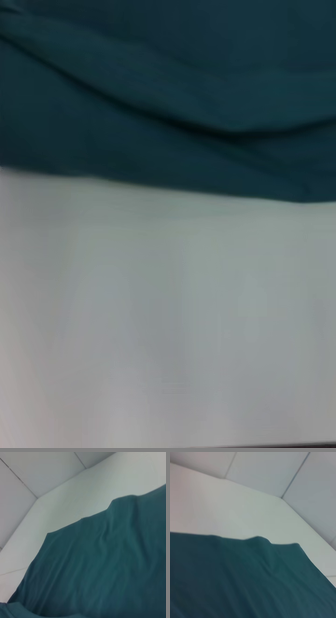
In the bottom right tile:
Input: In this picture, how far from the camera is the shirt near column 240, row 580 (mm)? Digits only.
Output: 441
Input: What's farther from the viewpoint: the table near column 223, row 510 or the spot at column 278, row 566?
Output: table near column 223, row 510
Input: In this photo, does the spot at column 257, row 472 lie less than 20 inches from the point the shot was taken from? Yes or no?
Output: No.
